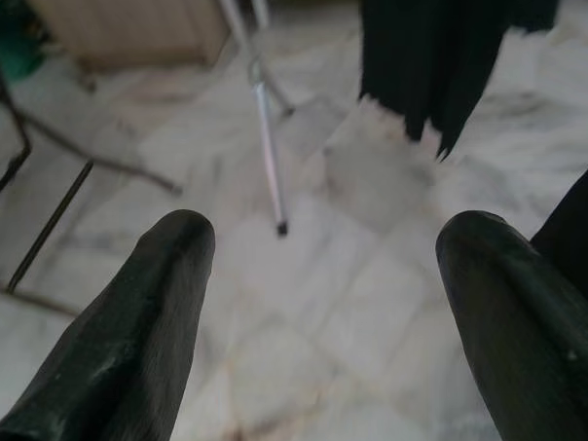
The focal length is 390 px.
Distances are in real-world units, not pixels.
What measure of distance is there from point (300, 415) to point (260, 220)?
1.474 ft

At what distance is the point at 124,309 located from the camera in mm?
62

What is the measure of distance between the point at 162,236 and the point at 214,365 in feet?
2.52

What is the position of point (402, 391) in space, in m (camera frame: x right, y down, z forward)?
(0.196, 0.311, 0.697)

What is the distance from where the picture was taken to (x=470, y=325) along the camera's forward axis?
8.6 cm

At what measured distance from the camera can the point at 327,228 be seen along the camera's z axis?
0.92 metres

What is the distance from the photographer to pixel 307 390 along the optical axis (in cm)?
72.6

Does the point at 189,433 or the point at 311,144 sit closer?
the point at 189,433

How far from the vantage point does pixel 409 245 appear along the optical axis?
860mm

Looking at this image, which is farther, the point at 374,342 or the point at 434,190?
the point at 434,190

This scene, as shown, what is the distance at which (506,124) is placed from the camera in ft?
3.40

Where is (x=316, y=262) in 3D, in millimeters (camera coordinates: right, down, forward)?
(51, 95, 875)

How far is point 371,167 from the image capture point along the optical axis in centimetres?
100.7

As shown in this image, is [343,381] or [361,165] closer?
[343,381]

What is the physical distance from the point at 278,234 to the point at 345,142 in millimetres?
343

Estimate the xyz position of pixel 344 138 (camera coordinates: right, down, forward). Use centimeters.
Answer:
(14.1, -23.0, 109.3)

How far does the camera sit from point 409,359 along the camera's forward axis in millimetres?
727

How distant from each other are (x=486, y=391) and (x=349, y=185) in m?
0.92

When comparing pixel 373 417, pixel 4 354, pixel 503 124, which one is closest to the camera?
pixel 373 417

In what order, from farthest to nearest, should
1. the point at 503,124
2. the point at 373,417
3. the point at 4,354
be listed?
the point at 503,124
the point at 4,354
the point at 373,417

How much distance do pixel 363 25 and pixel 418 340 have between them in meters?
0.66

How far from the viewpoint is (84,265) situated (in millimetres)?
960

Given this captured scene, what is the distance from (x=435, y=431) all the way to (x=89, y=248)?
2.900 feet
